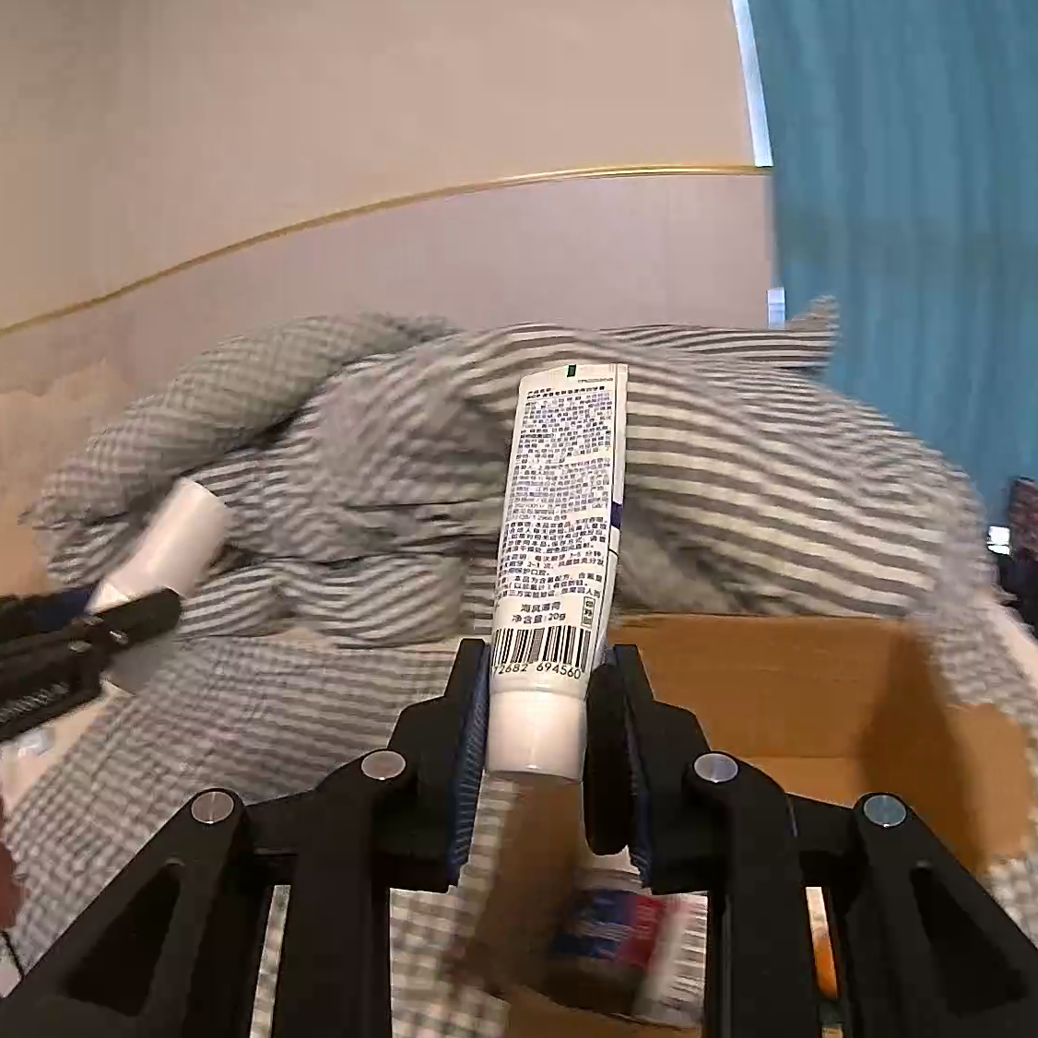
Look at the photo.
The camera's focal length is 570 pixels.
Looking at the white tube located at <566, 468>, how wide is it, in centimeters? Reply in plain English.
2.7 centimeters or so.
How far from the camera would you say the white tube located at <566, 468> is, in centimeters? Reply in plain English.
14.7 centimeters or so.
